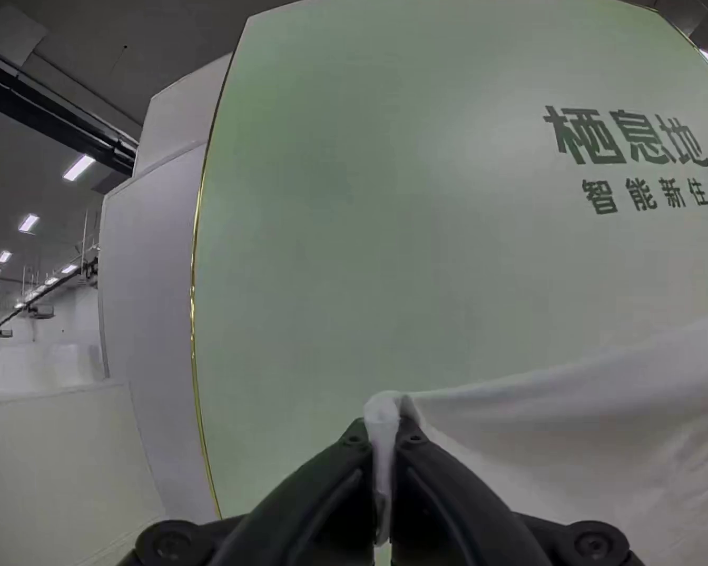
[request] How far off is the point at [353, 167] from whoever took this picture? (Unit: meters)
[reply] about 0.290 meters
[request] Tell me if the point at [338, 186] is farther away than the point at [457, 384]. Yes or no?
[reply] yes
[request] Does the camera see the point at [210, 389] from a shorter distance than the point at [182, 117]? Yes or no?
[reply] yes
[request] The point at [554, 104] — depth? (Unit: meters)
[reply] about 0.268 meters
[request] Camera-to-point at [316, 209] range? (Unit: meters)
[reply] about 0.284 meters
[request] Now find how far the point at [338, 186] is from the point at [457, 384]. (Unit: meters)
[reply] about 0.212 meters
